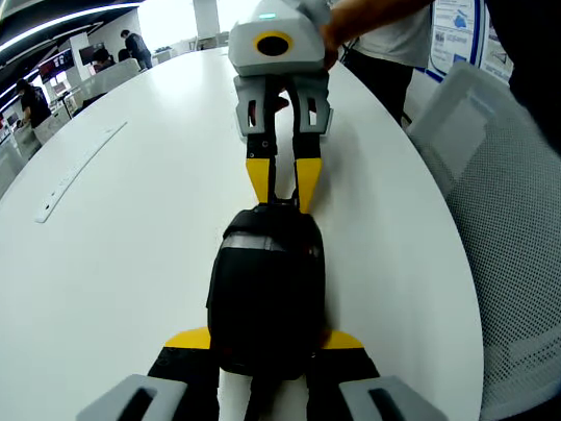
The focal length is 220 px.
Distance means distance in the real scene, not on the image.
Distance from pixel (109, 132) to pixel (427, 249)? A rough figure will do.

60 centimetres

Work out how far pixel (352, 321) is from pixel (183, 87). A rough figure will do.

68 centimetres

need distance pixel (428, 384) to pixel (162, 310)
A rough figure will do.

21 centimetres

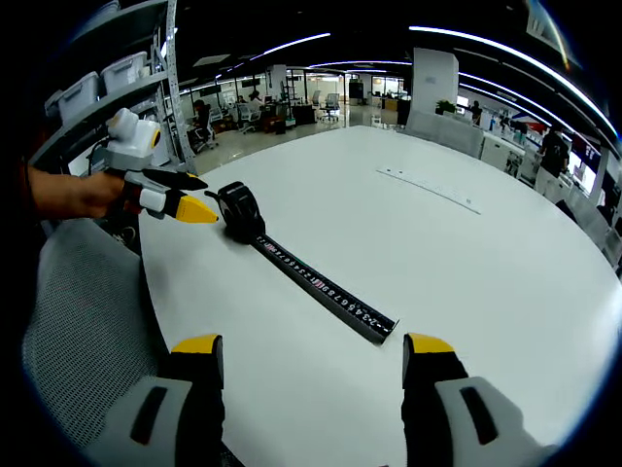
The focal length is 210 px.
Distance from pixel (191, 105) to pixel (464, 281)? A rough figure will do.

651 centimetres

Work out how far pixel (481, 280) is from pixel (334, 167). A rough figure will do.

44 centimetres

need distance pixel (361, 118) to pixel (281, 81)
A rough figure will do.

252 centimetres

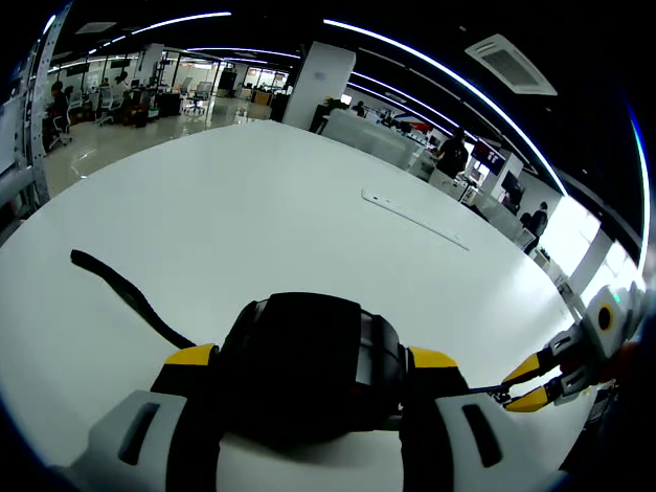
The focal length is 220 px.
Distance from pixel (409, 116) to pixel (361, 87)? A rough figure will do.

159 centimetres

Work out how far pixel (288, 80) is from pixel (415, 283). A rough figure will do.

596 centimetres

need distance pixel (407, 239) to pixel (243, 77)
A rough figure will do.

661 centimetres

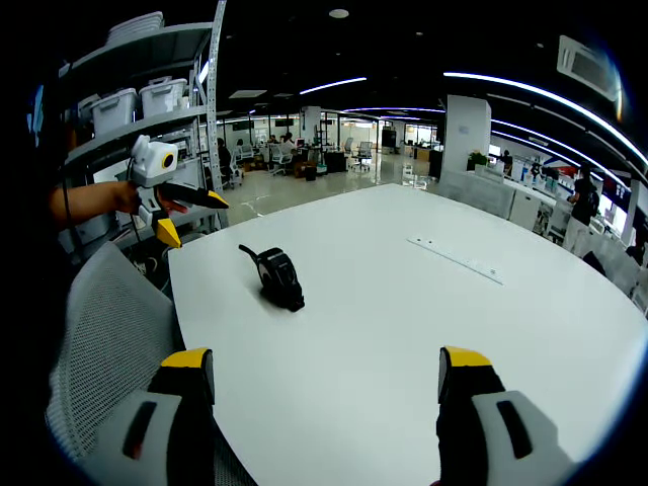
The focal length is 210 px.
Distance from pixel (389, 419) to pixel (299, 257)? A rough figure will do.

38 centimetres

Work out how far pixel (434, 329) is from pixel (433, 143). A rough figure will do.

620 centimetres

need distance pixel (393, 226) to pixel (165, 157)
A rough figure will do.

62 centimetres

